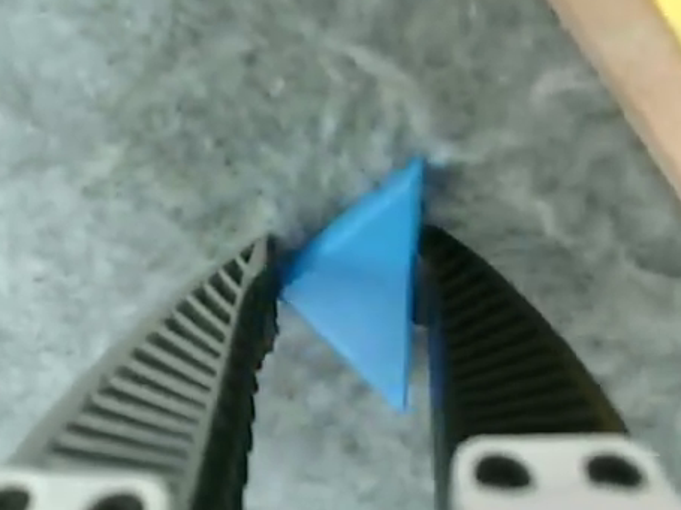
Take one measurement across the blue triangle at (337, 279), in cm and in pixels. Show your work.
Actual size ≈ 2.2 cm
Edge pixels: (284, 275), (413, 285)
Apparent size = √((413 - 284)² + (285 - 275)²) = 129 px
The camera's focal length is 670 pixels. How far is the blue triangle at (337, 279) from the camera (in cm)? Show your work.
Depth = focal length · actual size / apparent size = 670 · 2.2 / 129 = 11.4 cm
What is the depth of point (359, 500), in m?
0.142
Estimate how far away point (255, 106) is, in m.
0.109
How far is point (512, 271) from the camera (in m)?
0.122
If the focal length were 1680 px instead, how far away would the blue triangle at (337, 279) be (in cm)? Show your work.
Depth = focal length · actual size / apparent size = 1680 · 2.2 / 129 = 28.7 cm
